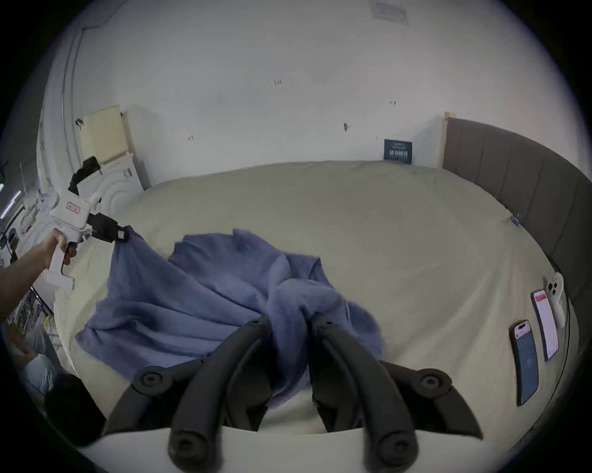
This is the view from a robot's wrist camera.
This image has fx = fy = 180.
Distance to the spot at (200, 228) exceeds distance to the spot at (289, 337) by how much?
32.1 centimetres

Distance to the spot at (329, 108) exceeds distance to the spot at (264, 183) by how much?
11.8 centimetres

Distance to the spot at (392, 330) exceeds distance to the spot at (287, 376) by how much?
9.7 centimetres

How far into the scene is the spot at (401, 233), counting from the camera?
31.1 centimetres

How far off is the spot at (287, 376) from the spot at (264, 183)?
62.6 centimetres

What is the distance between the spot at (329, 108) and the spot at (392, 330), measured point to point?
97.3 centimetres

From the spot at (289, 337), how far is the spot at (200, 228)?
40.7 centimetres

